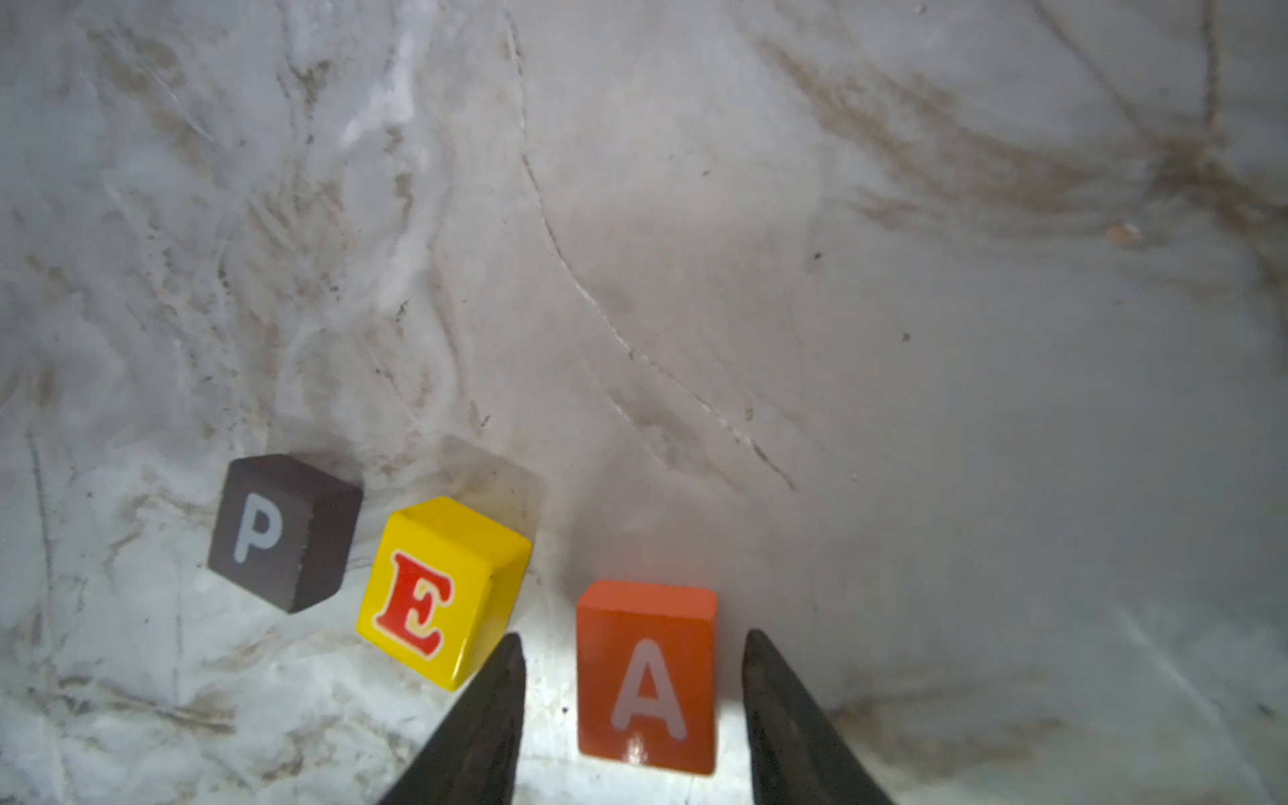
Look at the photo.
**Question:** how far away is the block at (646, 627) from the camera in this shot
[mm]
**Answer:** Roughly 93 millimetres from the viewpoint.

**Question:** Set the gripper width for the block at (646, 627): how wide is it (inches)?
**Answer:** 1.1 inches wide.

